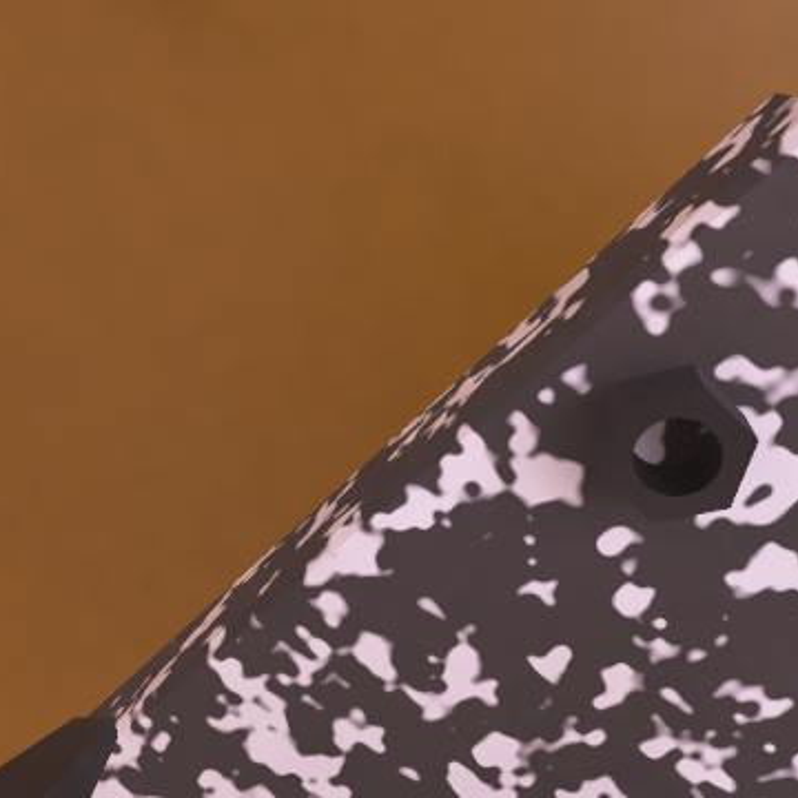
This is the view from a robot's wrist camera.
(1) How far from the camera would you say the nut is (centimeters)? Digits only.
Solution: 13.2
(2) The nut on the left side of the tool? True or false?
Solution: False
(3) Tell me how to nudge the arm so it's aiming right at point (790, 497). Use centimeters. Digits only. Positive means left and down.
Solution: (-4.8, -3.1)
